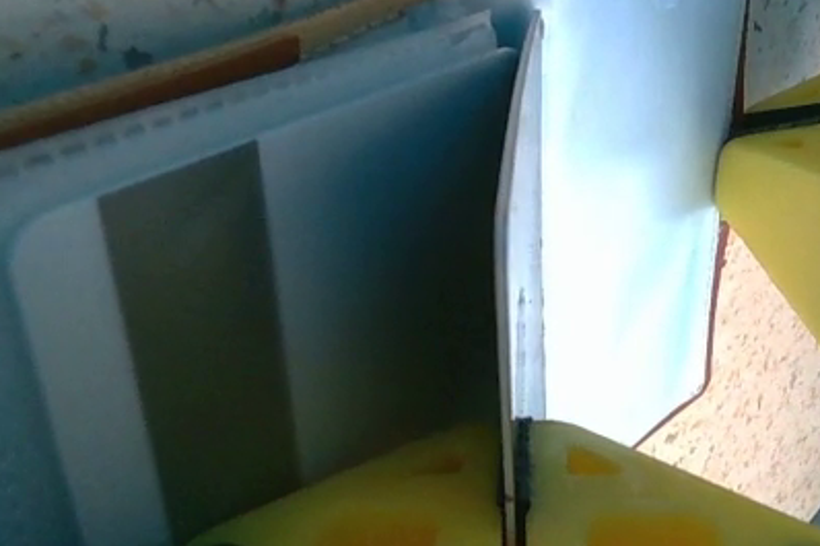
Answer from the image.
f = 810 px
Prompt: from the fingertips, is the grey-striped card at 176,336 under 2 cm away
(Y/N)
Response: N

